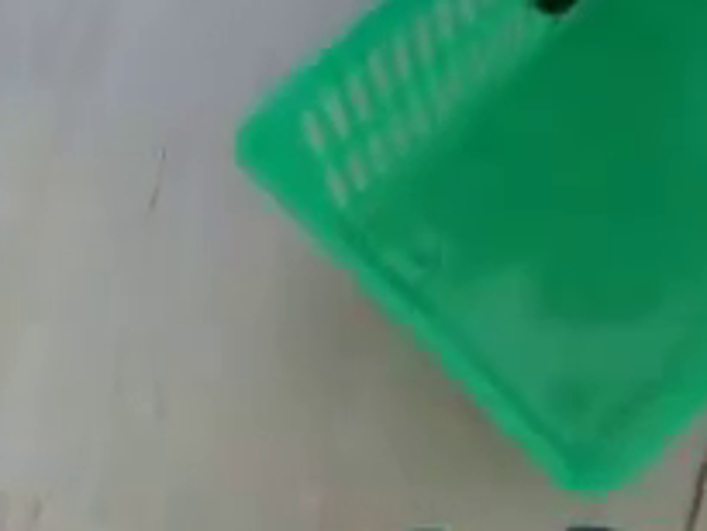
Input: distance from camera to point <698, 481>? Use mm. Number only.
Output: 294
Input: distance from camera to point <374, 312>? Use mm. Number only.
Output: 308
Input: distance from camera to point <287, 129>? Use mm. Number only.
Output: 265
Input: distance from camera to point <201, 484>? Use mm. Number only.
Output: 288
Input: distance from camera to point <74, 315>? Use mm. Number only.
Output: 304
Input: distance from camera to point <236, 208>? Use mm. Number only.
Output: 318
